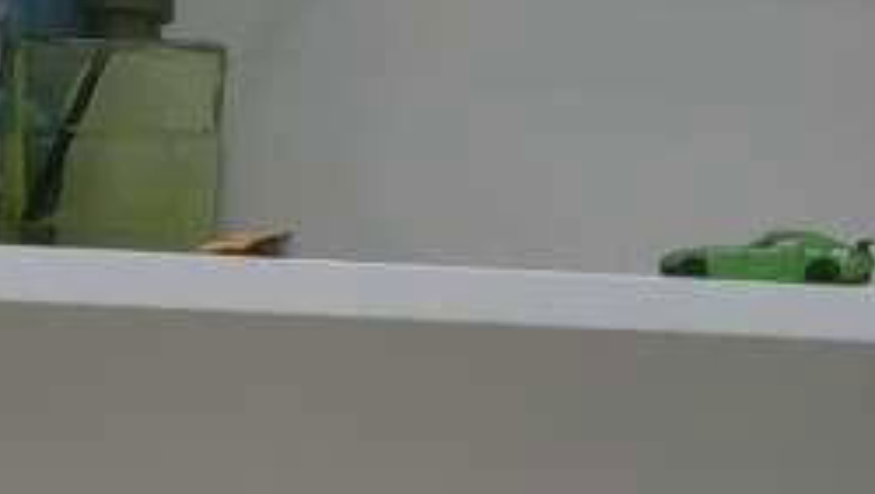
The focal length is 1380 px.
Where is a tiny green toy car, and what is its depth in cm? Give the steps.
Position in the image: (792, 254)
Edge pixels: (666, 252), (873, 260)
Size in the image = √((873 − 666)² + (260 − 252)²) = 207 px
True size ≈ 7.8 cm
Depth = focal length × true size / size in the image = 1380 × 7.8 / 207 = 52.0 cm
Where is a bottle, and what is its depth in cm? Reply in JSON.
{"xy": [131, 183], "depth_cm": 55.9}
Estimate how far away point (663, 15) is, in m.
0.687
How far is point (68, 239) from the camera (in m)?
0.565
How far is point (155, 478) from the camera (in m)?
0.695
